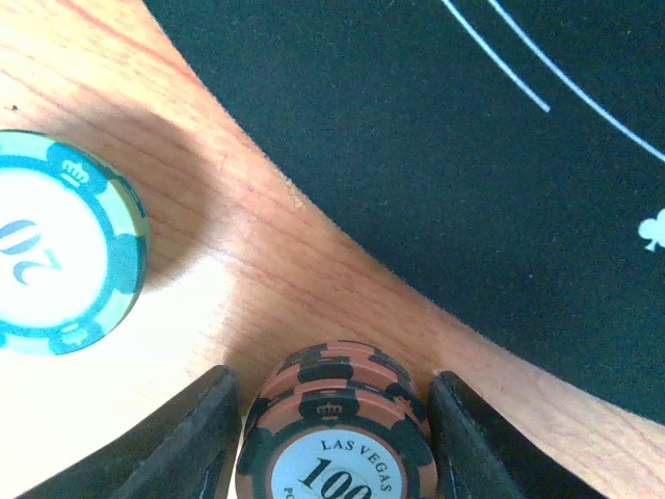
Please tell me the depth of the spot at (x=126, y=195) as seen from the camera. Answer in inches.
2.8 in
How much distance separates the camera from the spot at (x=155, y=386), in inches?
3.9 in
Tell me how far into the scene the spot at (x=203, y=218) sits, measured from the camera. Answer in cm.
9.0 cm
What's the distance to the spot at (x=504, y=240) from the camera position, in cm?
8.9 cm
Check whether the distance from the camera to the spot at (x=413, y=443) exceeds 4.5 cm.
yes
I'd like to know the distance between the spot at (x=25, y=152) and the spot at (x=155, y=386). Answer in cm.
5.9 cm
